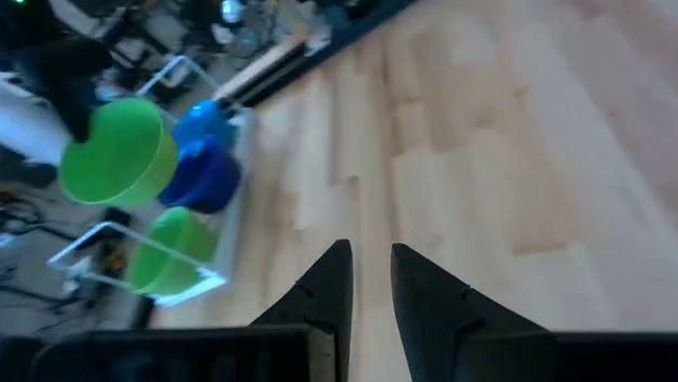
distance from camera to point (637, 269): 20.5 centimetres
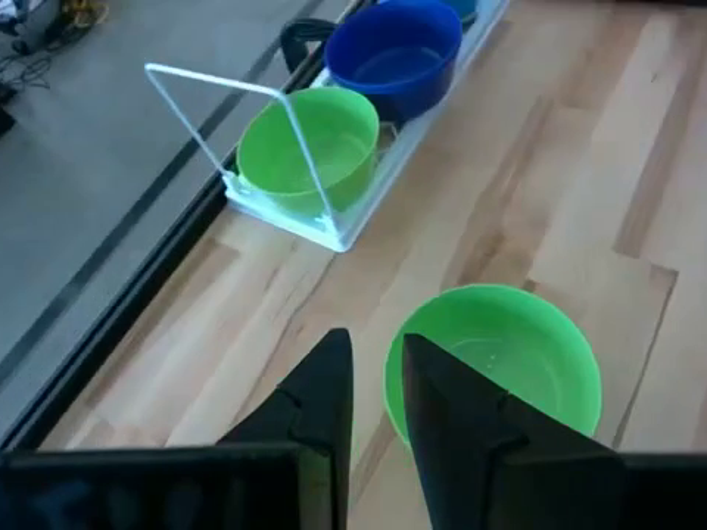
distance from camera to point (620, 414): 28.9 centimetres
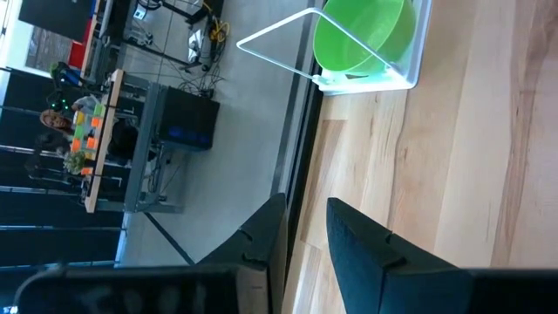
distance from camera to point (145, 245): 362.4 centimetres
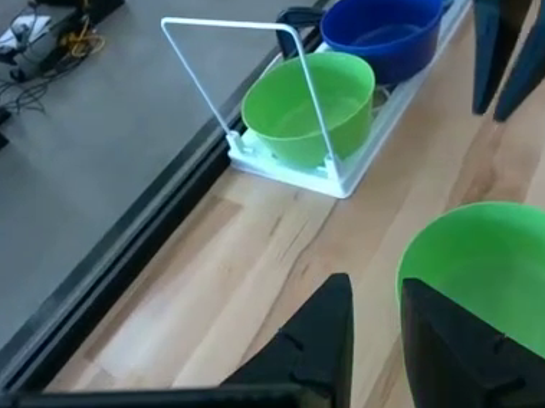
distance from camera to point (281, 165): 42.1 centimetres
